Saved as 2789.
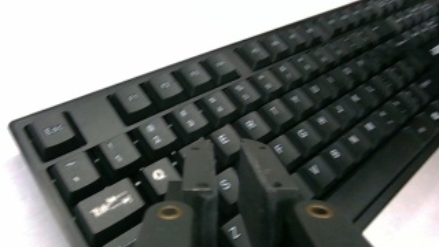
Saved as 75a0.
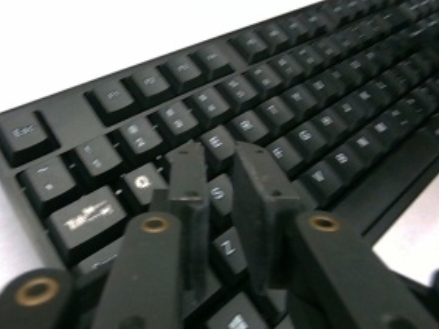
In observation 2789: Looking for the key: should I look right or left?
left

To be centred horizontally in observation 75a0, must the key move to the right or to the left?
right

